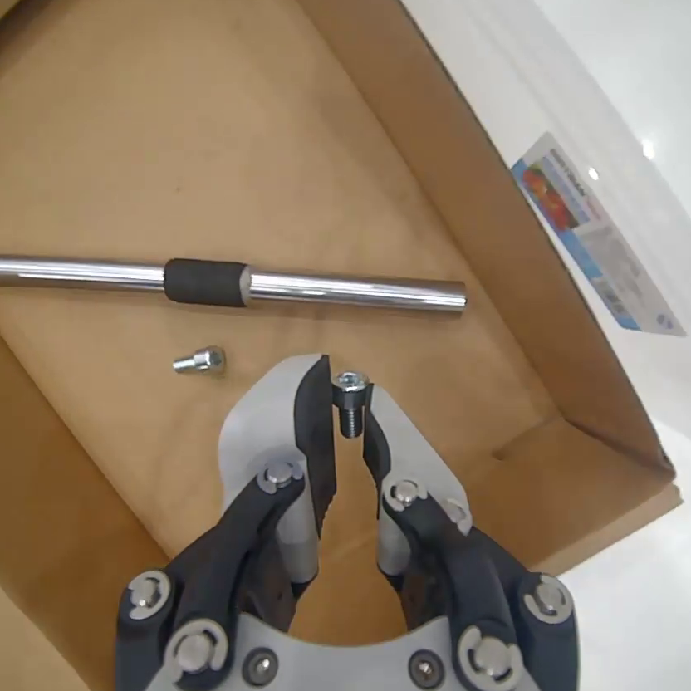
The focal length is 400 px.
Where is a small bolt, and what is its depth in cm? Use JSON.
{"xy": [350, 402], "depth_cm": 12.8}
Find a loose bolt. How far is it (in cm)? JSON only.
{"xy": [198, 361], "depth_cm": 17.0}
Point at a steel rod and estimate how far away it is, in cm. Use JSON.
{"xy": [205, 281], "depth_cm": 16.0}
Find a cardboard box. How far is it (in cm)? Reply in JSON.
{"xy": [72, 159], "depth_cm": 16.6}
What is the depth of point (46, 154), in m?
0.166
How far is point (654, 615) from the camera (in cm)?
20.0
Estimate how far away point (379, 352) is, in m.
0.174
